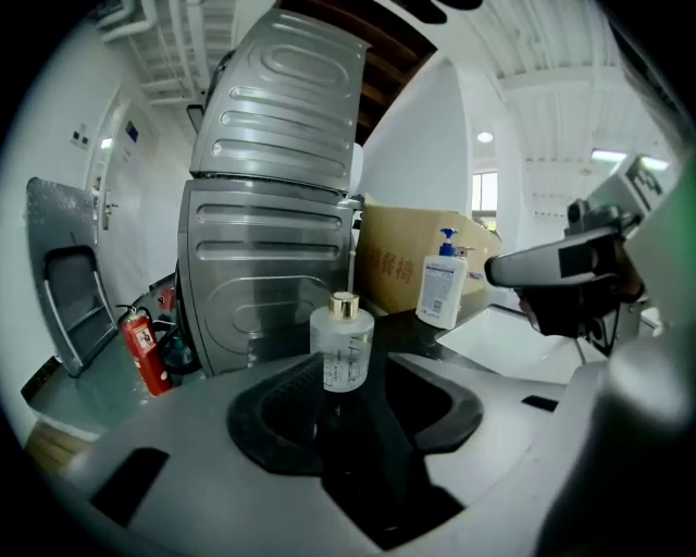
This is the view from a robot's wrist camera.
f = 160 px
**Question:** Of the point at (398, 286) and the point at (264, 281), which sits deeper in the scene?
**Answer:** point at (398, 286)

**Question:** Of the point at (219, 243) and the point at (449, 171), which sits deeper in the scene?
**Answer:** point at (449, 171)

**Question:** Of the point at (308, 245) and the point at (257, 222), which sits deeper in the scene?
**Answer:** point at (308, 245)

